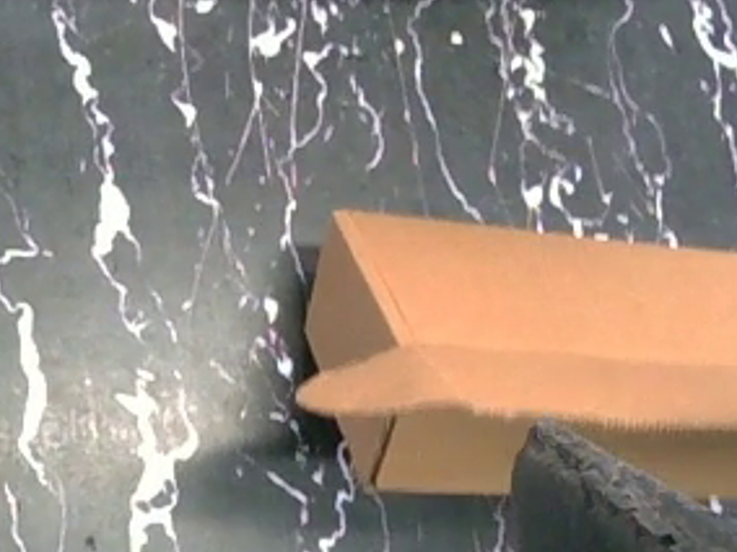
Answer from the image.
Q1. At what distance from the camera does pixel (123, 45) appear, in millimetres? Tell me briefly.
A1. Pixel (123, 45) has a depth from the camera of 429 mm.

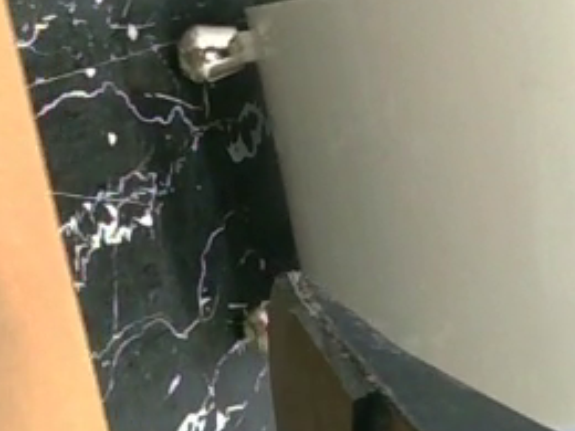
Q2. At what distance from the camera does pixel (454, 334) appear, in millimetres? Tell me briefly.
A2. Pixel (454, 334) has a depth from the camera of 360 mm.

